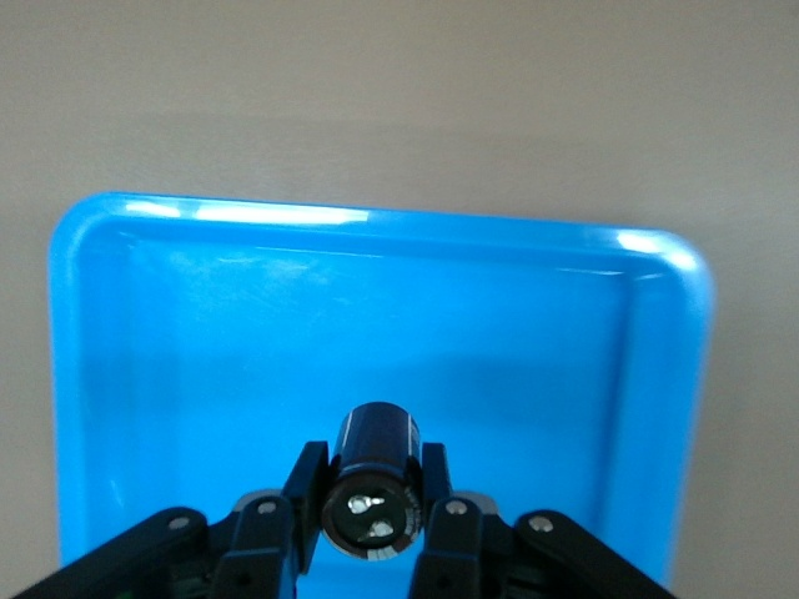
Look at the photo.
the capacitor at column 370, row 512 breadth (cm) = 2.5
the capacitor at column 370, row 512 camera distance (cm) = 13.2
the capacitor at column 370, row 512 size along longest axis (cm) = 5.1
